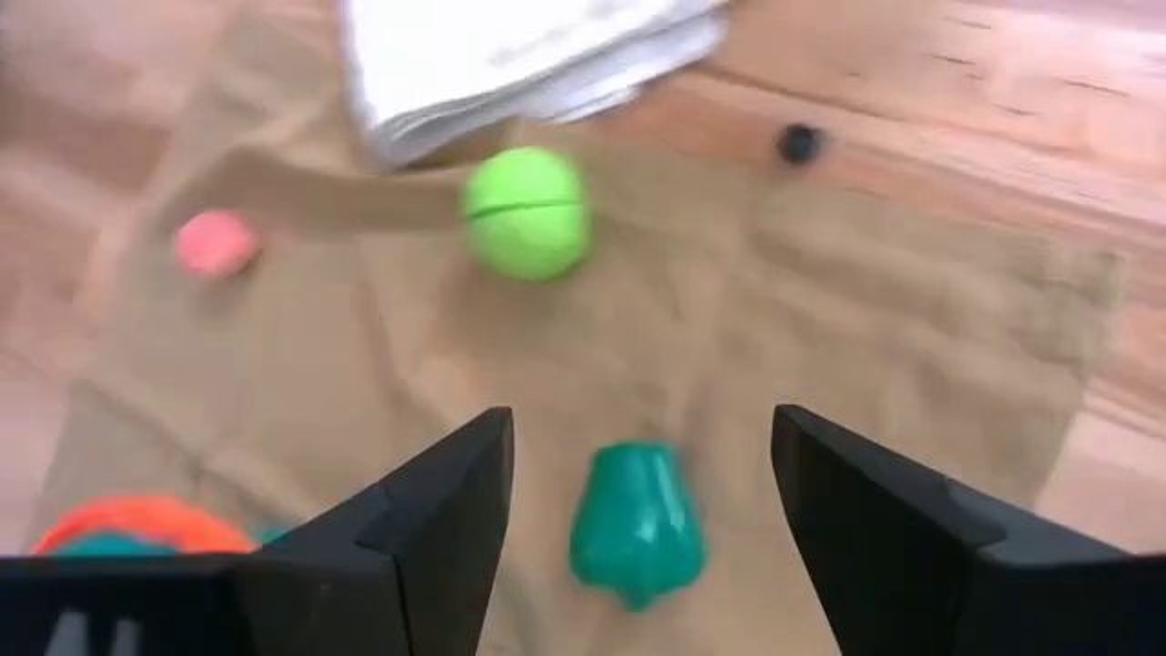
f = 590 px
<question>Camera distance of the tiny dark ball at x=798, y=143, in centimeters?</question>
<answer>21.9 centimeters</answer>
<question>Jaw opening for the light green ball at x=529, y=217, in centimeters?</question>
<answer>4.6 centimeters</answer>
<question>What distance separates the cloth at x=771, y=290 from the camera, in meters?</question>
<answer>0.226 meters</answer>
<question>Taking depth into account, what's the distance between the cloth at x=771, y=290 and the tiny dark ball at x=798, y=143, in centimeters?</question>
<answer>5.5 centimeters</answer>
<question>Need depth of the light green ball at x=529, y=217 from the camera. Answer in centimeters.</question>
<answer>22.0 centimeters</answer>
